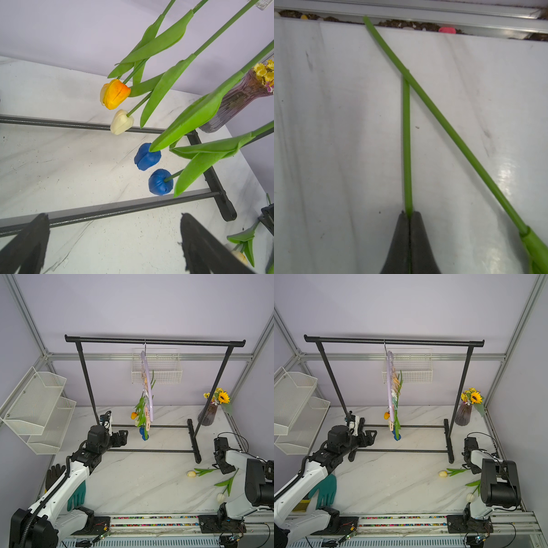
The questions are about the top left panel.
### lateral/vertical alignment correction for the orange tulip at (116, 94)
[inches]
0.0 left, then 1.5 up

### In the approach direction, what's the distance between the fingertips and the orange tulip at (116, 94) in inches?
6.1

